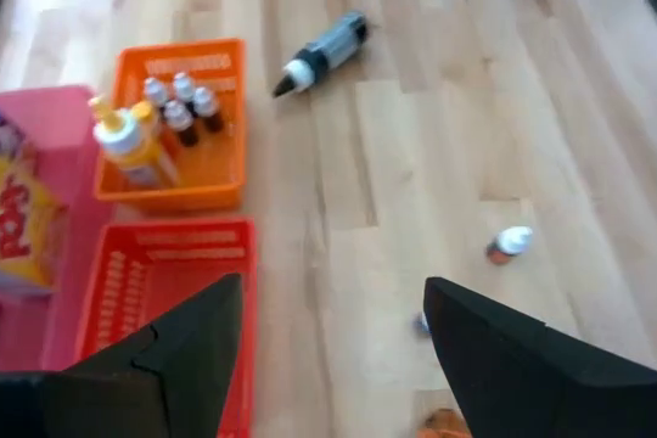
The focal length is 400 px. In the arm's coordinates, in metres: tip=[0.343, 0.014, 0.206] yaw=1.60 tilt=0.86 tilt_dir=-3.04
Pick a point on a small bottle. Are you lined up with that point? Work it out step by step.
Small bottle: pixel (510, 243)
Where the gripper would land if it went straight down: (336, 383)
Offset right in the image ≈ 0.129 m
Offset up in the image ≈ 0.087 m
Image right, in the arm's axes = (cos(yaw), sin(yaw)) = (cos(1.60), sin(1.60)) = (-0.029, 1.000)
Image up, in the arm's axes = (-sin(yaw), cos(yaw)) = (-1.000, -0.029)
Move = offset right × image right + offset up × image up = 0.129 × (-0.029, 1.000) + 0.087 × (-1.000, -0.029) = (-0.091, 0.126) m
Goal = tip + move = (0.343, 0.014) + (-0.091, 0.126) = (0.252, 0.140) m
Distance to move = √((-0.091)² + 0.126²) = 0.155 m
Lined up (within 0.02 m)? 0.155 ≥ 0.02, so no
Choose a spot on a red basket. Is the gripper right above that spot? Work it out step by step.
Red basket: pixel (172, 254)
Where the gripper would land if it went straight down: (336, 383)
Offset right in the image ≈ -0.126 m
Offset up in the image ≈ 0.093 m
Image right, in the arm's axes = (cos(yaw), sin(yaw)) = (cos(1.60), sin(1.60)) = (-0.029, 1.000)
Image up, in the arm's axes = (-sin(yaw), cos(yaw)) = (-1.000, -0.029)
Move = offset right × image right + offset up × image up = -0.126 × (-0.029, 1.000) + 0.093 × (-1.000, -0.029) = (-0.089, -0.129) m
Goal = tip + move = (0.343, 0.014) + (-0.089, -0.129) = (0.254, -0.115) m
Distance to move = √((-0.089)² + (-0.129)²) = 0.157 m
Lined up (within 0.02 m)? 0.157 ≥ 0.02, so no
